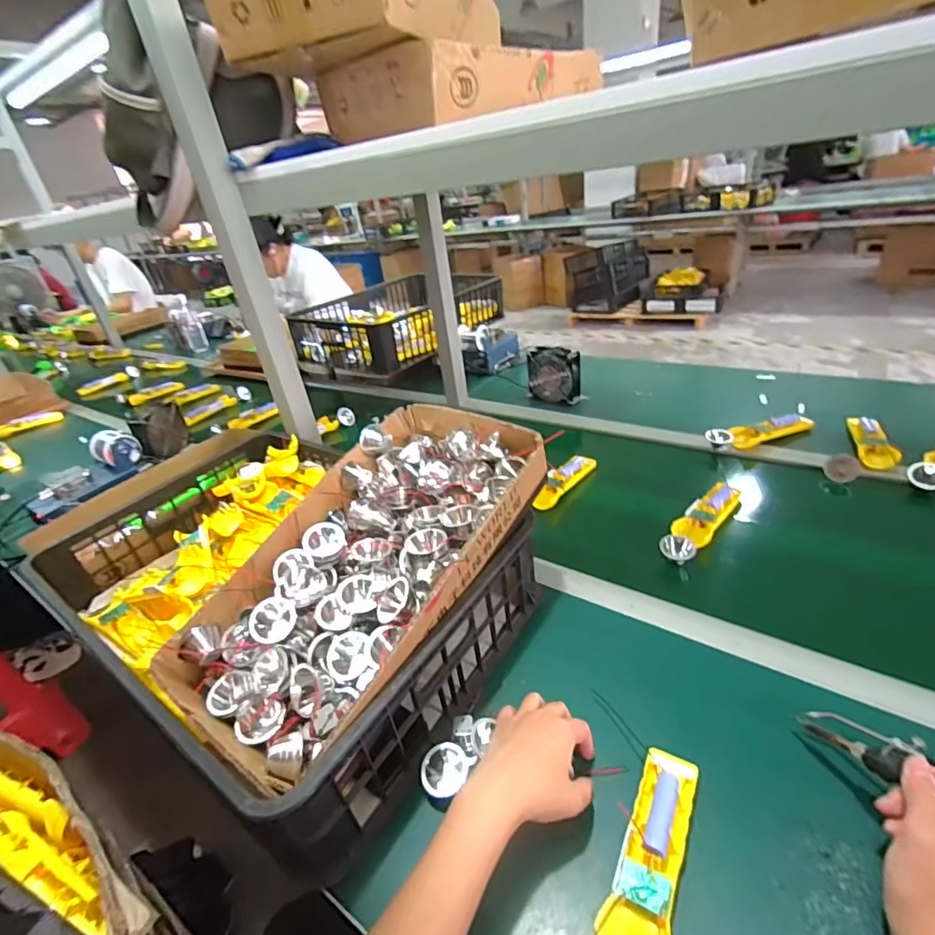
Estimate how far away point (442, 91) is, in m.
0.661
